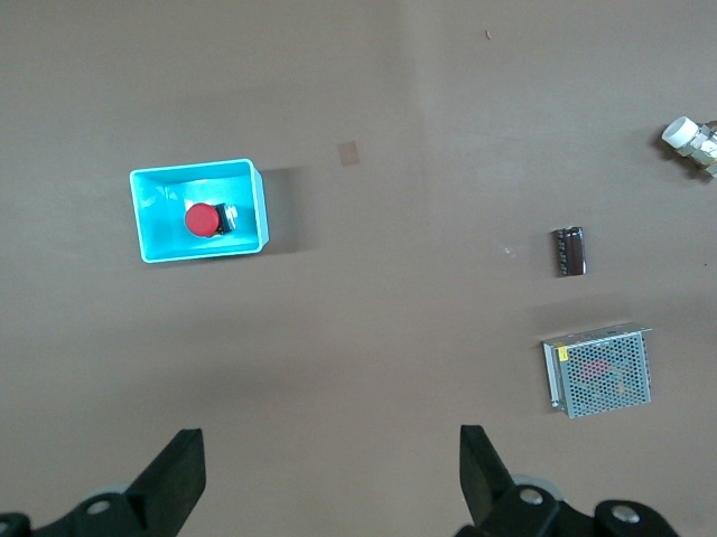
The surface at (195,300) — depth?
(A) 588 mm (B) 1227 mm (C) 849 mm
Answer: (A) 588 mm
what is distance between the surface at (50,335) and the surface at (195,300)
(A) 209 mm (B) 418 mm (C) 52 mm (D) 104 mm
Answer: (A) 209 mm
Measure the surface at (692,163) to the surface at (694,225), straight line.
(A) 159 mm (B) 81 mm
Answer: (B) 81 mm
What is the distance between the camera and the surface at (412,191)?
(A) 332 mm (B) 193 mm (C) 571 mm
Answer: (C) 571 mm
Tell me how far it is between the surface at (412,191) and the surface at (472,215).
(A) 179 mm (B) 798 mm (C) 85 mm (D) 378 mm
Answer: (C) 85 mm
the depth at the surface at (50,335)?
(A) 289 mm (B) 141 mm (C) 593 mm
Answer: (C) 593 mm
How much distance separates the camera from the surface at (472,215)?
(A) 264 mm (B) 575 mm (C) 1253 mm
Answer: (B) 575 mm
